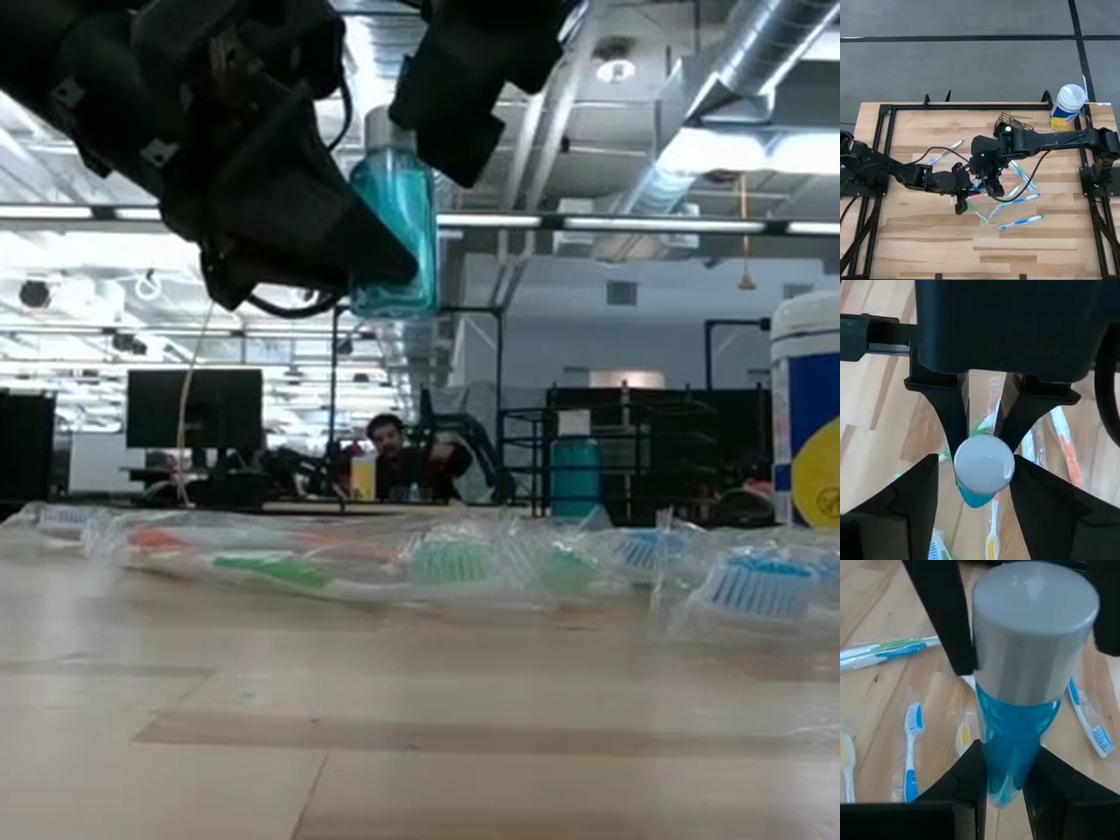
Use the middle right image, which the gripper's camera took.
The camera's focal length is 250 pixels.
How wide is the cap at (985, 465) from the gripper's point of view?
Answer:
~0.9 inches
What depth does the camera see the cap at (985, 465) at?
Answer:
~3.6 inches
